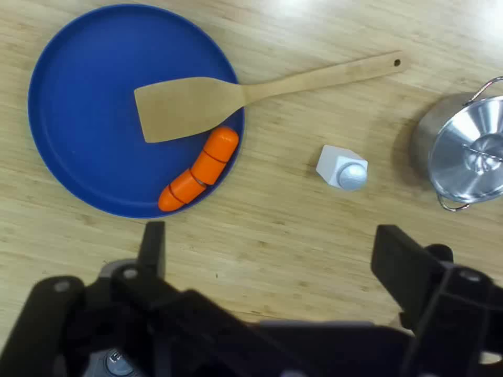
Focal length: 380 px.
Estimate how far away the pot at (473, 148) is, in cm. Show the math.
Real size ≈ 12.5 cm
Opposite edges: (458, 94), (500, 195)
Size in the image = √((500 - 458)² + (195 - 94)²) = 109 px
Distance = focal length · real size / size in the image = 380 · 12.5 / 109 = 43.6 cm
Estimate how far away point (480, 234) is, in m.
0.529
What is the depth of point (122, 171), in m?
0.483
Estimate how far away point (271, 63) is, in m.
0.432
